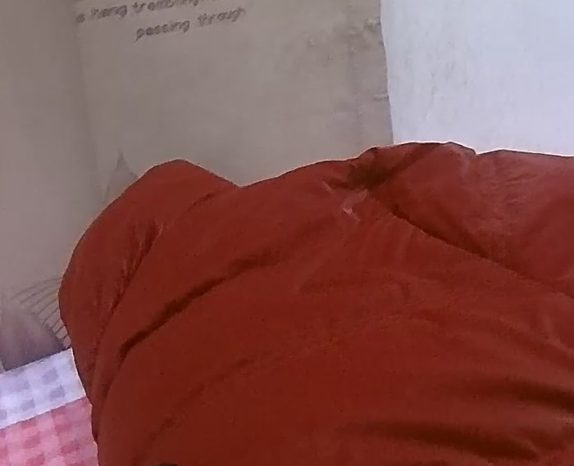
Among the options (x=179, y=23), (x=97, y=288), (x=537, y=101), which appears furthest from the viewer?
(x=537, y=101)

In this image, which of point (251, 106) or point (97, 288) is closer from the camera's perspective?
point (97, 288)

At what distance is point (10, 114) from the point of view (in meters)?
0.418

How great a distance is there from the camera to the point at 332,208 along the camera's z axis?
0.896 feet

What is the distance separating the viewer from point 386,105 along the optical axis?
514 millimetres

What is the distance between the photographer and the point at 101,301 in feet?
1.038

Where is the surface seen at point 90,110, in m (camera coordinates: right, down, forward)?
(-0.147, -0.093, 0.434)

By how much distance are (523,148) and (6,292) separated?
49.7cm

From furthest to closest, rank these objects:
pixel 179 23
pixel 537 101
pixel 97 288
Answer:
pixel 537 101, pixel 179 23, pixel 97 288

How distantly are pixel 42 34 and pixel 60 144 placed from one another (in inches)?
3.38

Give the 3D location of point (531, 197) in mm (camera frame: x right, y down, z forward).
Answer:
(98, -16, 233)

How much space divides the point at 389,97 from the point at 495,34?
128mm

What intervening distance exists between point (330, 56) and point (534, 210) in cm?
29.3

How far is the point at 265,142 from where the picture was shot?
0.488m

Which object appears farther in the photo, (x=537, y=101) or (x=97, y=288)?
(x=537, y=101)

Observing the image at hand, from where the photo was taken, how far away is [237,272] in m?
0.251

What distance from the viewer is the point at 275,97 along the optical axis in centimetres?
47.6

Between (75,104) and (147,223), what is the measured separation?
0.170 m

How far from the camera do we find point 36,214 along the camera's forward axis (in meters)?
0.456

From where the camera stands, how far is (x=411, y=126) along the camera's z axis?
21.12 inches

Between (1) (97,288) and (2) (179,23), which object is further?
(2) (179,23)

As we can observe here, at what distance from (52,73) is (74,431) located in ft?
0.834

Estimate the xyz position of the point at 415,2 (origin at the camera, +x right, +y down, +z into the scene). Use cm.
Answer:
(10.5, -20.5, 50.2)
